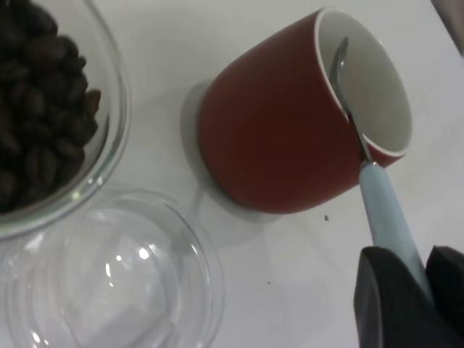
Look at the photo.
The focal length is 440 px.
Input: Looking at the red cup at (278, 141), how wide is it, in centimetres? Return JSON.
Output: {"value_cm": 8.3}
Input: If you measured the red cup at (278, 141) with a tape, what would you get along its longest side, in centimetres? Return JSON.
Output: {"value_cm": 11.6}
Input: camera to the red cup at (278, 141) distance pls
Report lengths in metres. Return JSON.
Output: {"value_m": 0.201}
